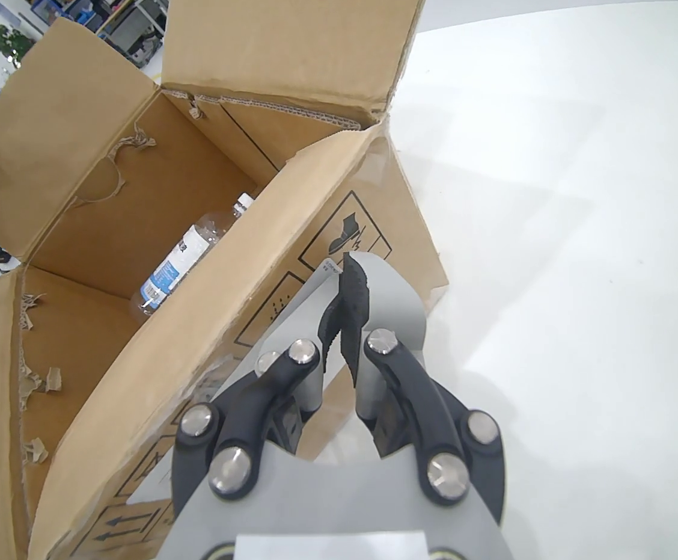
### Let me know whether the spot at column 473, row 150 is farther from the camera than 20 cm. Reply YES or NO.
YES.

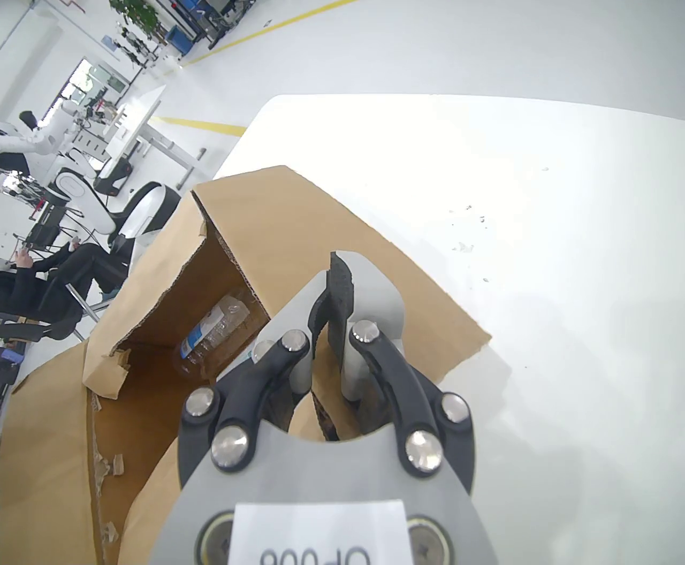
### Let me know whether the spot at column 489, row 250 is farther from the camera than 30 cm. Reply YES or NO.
NO.

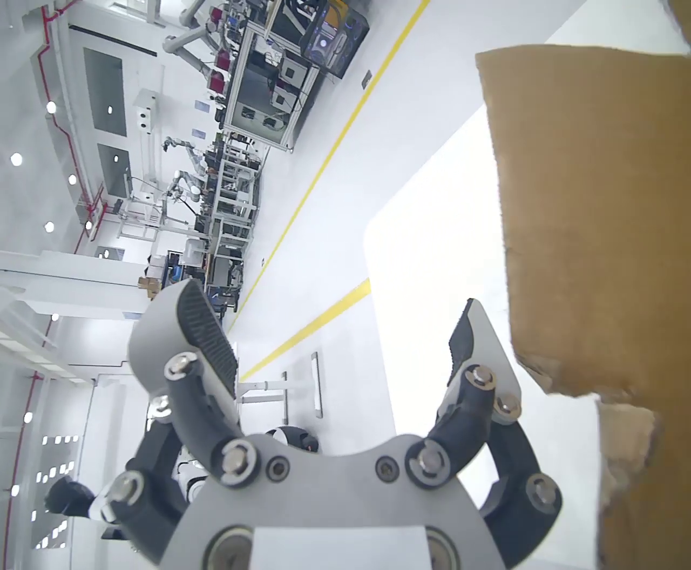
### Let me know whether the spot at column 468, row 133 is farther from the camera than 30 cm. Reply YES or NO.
YES.

